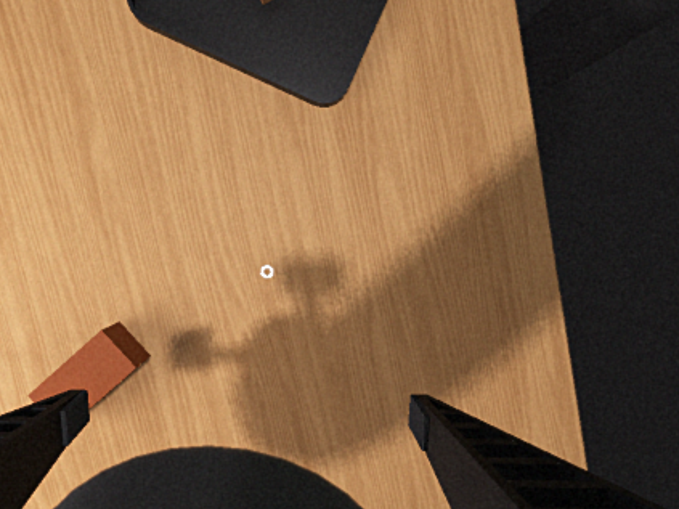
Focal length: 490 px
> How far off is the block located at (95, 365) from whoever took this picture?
Looks like 36.5 cm.
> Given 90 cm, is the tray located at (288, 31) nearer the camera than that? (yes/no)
Yes.
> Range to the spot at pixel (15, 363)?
The depth is 39.8 cm.
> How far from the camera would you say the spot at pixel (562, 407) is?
The spot at pixel (562, 407) sits about 45.4 cm away.
